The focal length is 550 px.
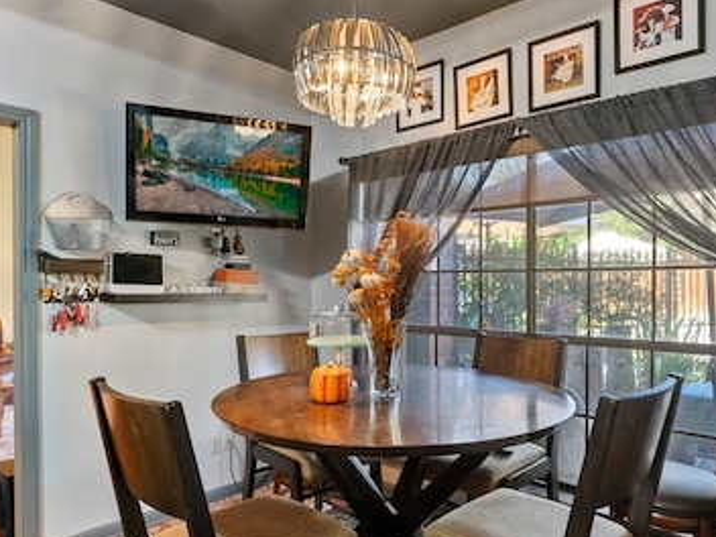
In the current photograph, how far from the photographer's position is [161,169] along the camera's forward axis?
9.78 feet

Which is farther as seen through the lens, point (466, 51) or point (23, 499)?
point (466, 51)

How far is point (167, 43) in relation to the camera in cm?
314

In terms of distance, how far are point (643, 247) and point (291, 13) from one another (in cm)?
208

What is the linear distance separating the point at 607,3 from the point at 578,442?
2040 millimetres

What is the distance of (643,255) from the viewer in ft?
7.93

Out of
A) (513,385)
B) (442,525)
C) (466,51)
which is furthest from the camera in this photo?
(466,51)

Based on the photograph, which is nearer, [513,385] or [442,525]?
[442,525]

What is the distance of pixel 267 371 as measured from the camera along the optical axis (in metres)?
2.75

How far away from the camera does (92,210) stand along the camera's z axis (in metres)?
2.67

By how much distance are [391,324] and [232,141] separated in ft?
5.80

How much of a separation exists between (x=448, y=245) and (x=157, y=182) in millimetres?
1633

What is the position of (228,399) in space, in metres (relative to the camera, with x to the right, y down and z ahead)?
(-0.43, 0.44, 1.82)

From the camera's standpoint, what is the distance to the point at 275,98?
3.66 meters

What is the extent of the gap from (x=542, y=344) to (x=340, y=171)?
6.16 feet

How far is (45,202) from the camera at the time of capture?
265 centimetres

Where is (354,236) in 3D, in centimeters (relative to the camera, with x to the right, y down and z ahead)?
(-2, -19, 344)

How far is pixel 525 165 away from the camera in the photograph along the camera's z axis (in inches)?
113

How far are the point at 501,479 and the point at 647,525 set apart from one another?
70cm

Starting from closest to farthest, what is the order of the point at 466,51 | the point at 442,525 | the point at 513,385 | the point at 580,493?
the point at 580,493, the point at 442,525, the point at 513,385, the point at 466,51

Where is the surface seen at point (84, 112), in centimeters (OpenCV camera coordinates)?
(-135, -76, 281)

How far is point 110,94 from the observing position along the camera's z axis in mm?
2906

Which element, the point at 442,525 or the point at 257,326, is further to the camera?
the point at 257,326
